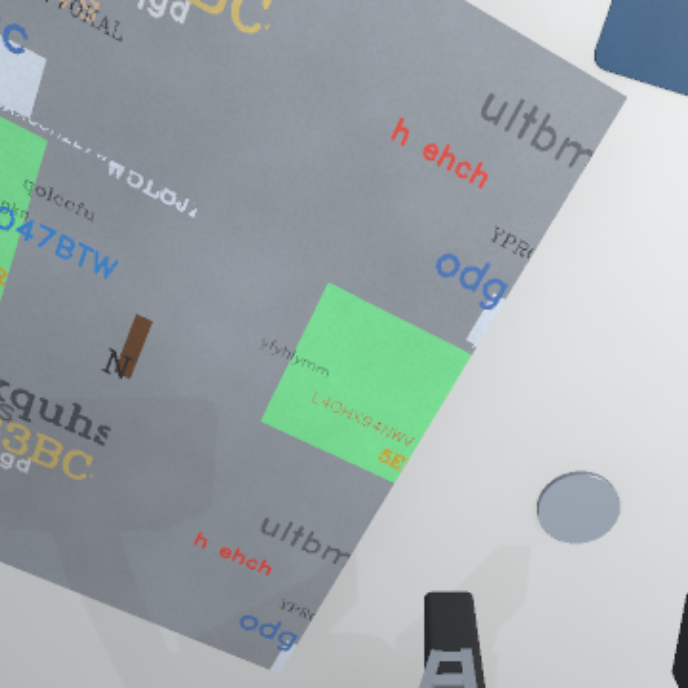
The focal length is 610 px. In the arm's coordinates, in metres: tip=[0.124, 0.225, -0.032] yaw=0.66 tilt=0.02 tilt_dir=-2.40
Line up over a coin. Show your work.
Coin: at (578, 507)
Going straight down, the gripper lands at: (528, 476)
Gap right in the image ≈ 0.012 m
Gap up in the image ≈ -0.008 m
Image right, in the arm's axes = (cos(yaw), sin(yaw)) = (cos(0.66), sin(0.66)) = (0.790, 0.613)
Image up, in the arm's axes = (-sin(yaw), cos(yaw)) = (-0.613, 0.790)
Move = gap right × image right + gap up × image up = 0.012 × (0.790, 0.613) + (-0.008) × (-0.613, 0.790) = (0.014, 0.001) m
Target = tip + move = (0.124, 0.225) + (0.014, 0.001) = (0.138, 0.226) m
Distance to move = √(0.014² + 0.001²) = 0.014 m
Already lined up (within 0.02 m)? 0.014 < 0.02, so yes
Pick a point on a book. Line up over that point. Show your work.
Book: at (215, 287)
Going straight down, the gripper lands at: (528, 476)
Gap right in the image ≈ -0.075 m
Gap up in the image ≈ 0.053 m
Image right, in the arm's axes = (cos(yaw), sin(yaw)) = (cos(0.66), sin(0.66)) = (0.790, 0.613)
Image up, in the arm's axes = (-sin(yaw), cos(yaw)) = (-0.613, 0.790)
Move = gap right × image right + gap up × image up = -0.075 × (0.790, 0.613) + 0.053 × (-0.613, 0.790) = (-0.092, -0.004) m
Target = tip + move = (0.124, 0.225) + (-0.092, -0.004) = (0.032, 0.221) m
Distance to move = √((-0.092)² + (-0.004)²) = 0.092 m
Already lined up (within 0.02 m)? 0.092 ≥ 0.02, so no
